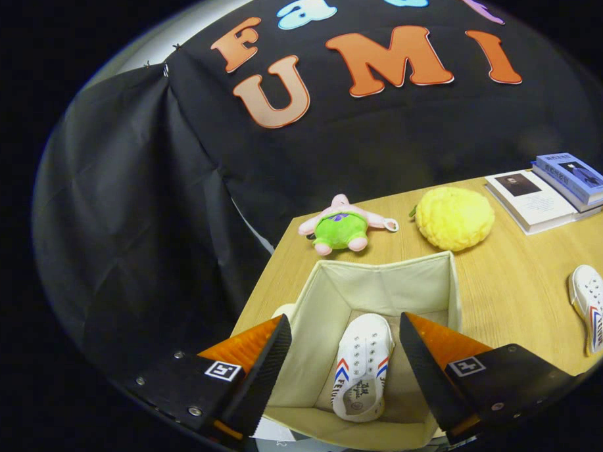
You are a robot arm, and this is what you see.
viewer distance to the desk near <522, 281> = 8.2 inches.
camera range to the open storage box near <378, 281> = 10.6 inches.
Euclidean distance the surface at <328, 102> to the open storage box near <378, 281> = 26.0 inches.
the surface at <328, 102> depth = 24.1 inches.
